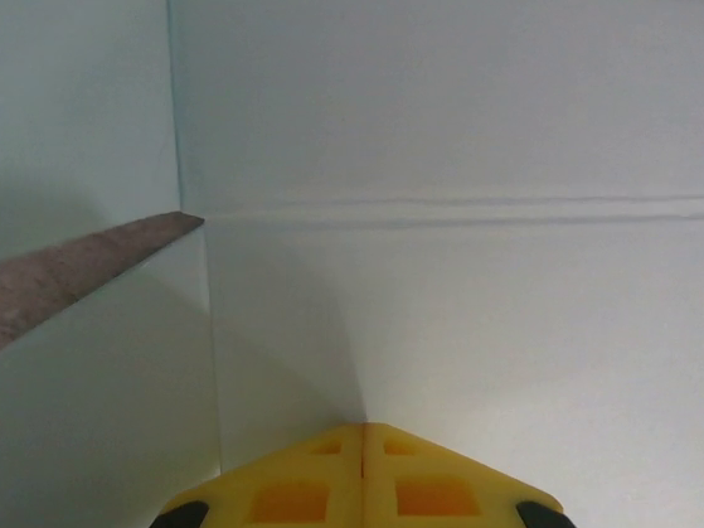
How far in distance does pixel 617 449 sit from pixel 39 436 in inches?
4.80

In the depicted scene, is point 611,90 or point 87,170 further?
point 611,90

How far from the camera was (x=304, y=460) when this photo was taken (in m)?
0.07

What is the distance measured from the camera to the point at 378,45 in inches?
3.06

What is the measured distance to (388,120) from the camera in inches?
3.19

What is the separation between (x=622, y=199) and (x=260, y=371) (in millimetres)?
78

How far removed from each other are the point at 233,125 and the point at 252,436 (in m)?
0.05

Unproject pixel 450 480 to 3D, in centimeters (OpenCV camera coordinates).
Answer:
(1.4, 3.1, 7.0)

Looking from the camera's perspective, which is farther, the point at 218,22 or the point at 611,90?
the point at 611,90

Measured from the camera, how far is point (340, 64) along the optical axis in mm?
77

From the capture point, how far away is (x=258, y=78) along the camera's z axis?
74 mm

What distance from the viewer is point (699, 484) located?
130mm

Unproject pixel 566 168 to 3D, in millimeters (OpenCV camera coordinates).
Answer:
(41, -18, 93)

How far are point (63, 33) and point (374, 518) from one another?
74mm

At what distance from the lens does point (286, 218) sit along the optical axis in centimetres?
8.0

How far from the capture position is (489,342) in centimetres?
9.9

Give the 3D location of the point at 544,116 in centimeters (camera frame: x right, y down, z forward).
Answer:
(3.5, -2.7, 8.9)

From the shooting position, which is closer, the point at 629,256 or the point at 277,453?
the point at 277,453

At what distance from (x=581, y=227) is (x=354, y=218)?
0.05 metres

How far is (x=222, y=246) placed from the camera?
79 millimetres
